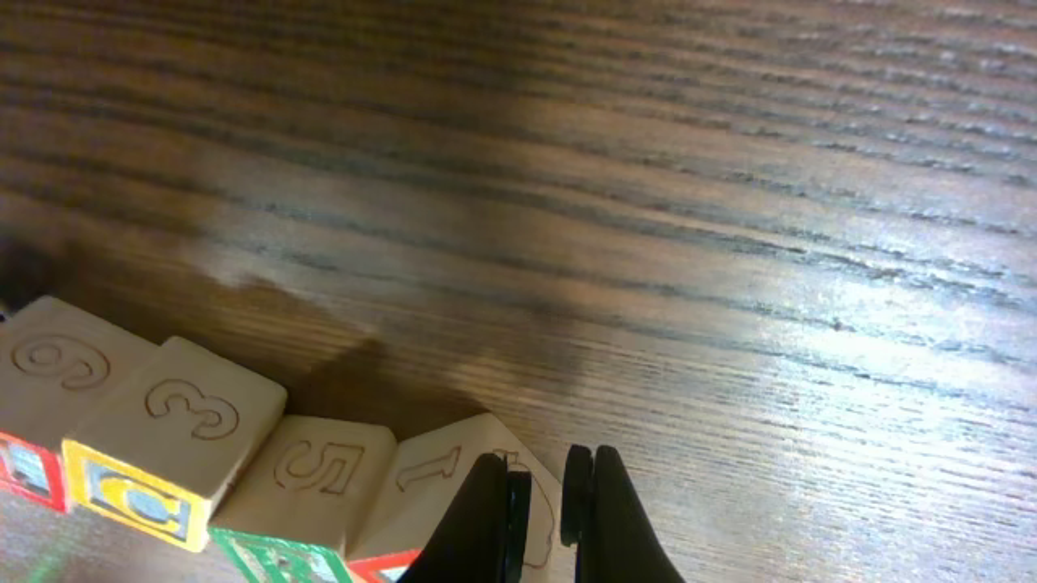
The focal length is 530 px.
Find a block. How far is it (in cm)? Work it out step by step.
Pixel: (159, 451)
Edge pixels: (105, 401), (235, 477)
Apparent size = √((235 - 105)² + (477 - 401)²) = 151 px
Real size ≈ 3.0 cm
Distance from the camera = focal length · real size / apparent size = 530 · 3.0 / 151 = 10.5 cm
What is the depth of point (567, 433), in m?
0.113
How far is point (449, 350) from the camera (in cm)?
10.5
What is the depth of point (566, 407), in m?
0.108
